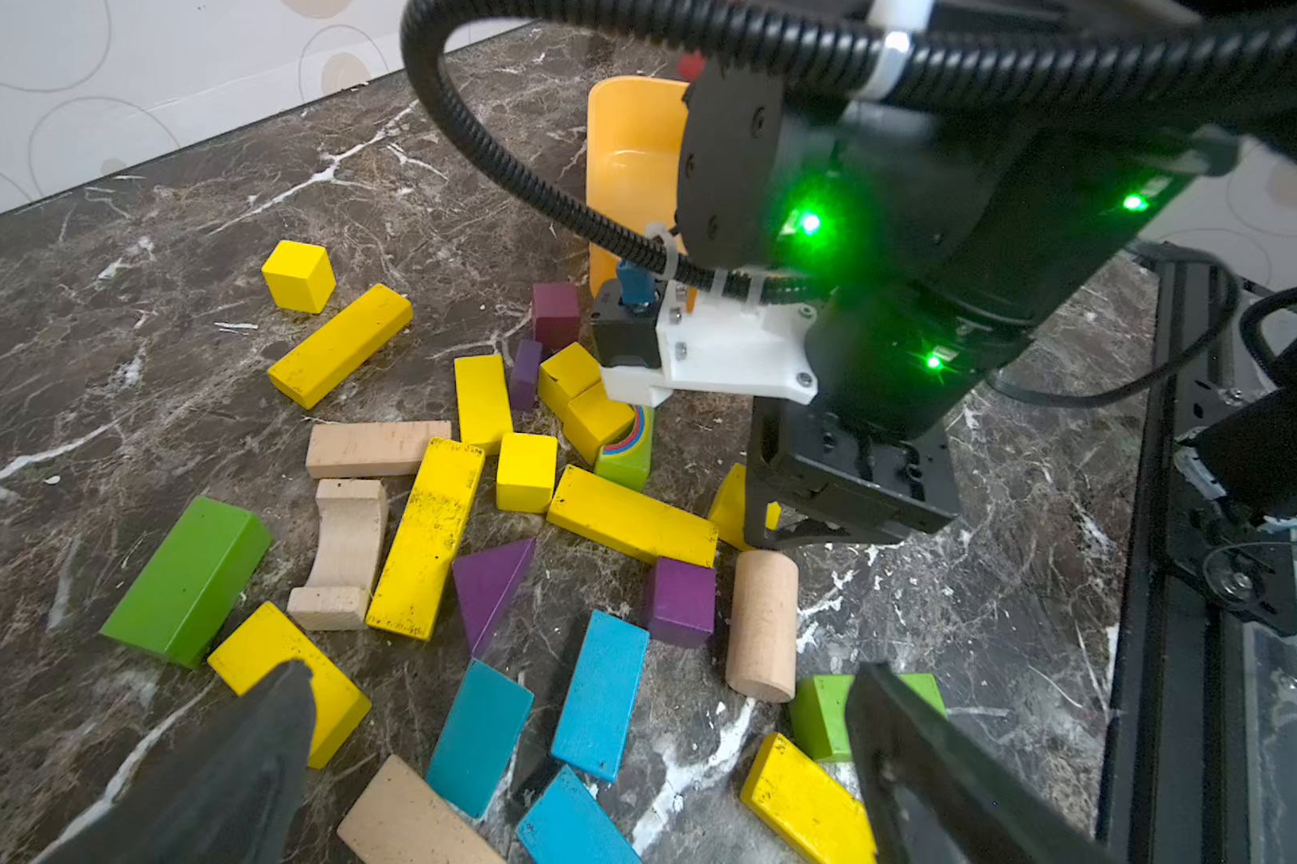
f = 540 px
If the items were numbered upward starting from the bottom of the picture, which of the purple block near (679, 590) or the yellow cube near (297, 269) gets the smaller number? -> the purple block
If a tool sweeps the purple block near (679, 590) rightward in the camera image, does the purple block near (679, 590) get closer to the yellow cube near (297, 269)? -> no
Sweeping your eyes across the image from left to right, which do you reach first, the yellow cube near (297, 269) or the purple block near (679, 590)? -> the yellow cube
